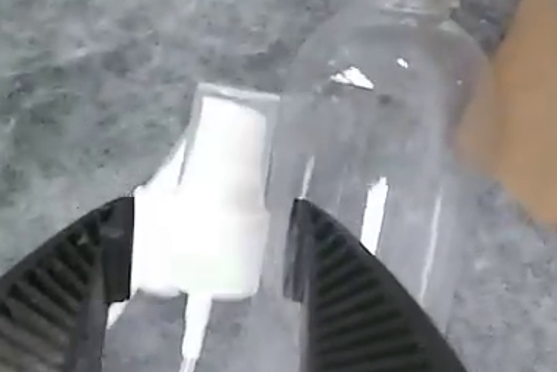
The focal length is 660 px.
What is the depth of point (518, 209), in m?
0.16
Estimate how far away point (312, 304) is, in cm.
10.4
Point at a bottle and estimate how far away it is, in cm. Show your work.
Pixel: (375, 143)
Edges: (285, 92), (492, 147)
Apparent span = √((492 - 285)² + (147 - 92)²) = 214 px
Actual span ≈ 4.8 cm
Depth = focal length × actual span / apparent span = 660 × 4.8 / 214 = 14.8 cm
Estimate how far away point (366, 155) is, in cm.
15.8
